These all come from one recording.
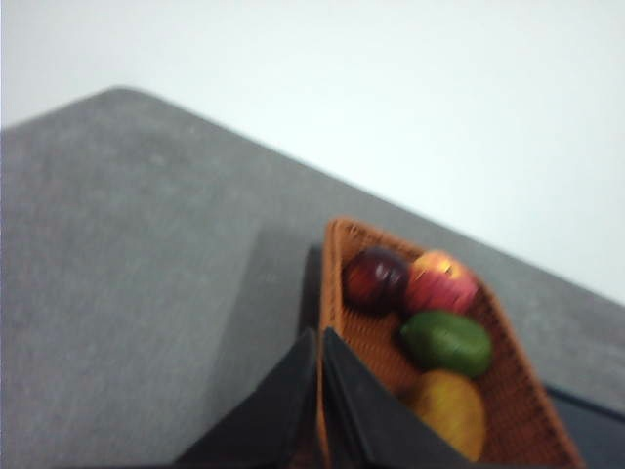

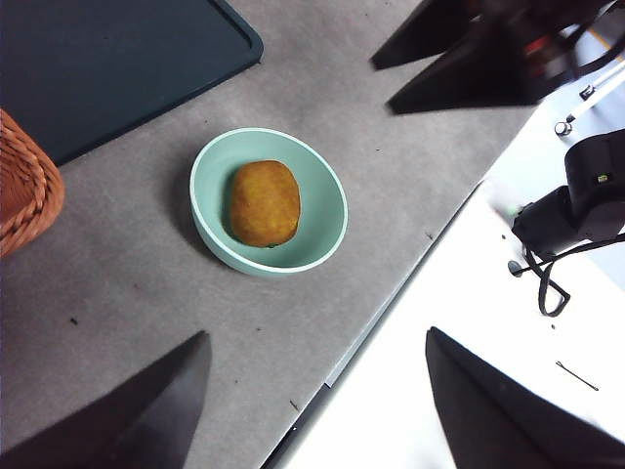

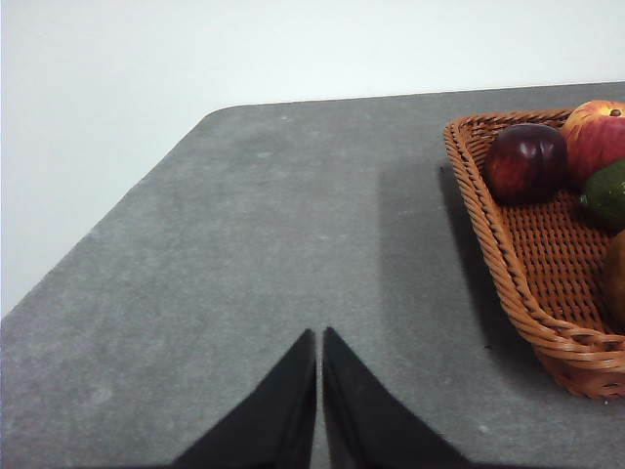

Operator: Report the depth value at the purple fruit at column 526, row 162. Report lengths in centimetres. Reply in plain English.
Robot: That's 33.9 cm.
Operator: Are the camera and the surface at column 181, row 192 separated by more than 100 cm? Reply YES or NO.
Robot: NO
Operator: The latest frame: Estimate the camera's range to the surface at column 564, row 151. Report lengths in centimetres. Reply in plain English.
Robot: It's 34.8 cm away.
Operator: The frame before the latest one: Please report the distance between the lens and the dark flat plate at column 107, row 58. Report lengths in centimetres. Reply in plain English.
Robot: Depth: 37.3 cm.
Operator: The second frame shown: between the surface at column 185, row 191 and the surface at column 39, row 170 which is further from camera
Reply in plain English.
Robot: The surface at column 185, row 191, by depth.
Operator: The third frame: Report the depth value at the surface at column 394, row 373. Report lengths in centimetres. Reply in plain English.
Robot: Somewhere near 25.3 cm.
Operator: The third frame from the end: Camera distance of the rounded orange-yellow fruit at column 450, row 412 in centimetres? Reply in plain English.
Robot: The rounded orange-yellow fruit at column 450, row 412 sits about 29.3 cm away.
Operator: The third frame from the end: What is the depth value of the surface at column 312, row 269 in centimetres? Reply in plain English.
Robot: Estimated at 48.1 cm.
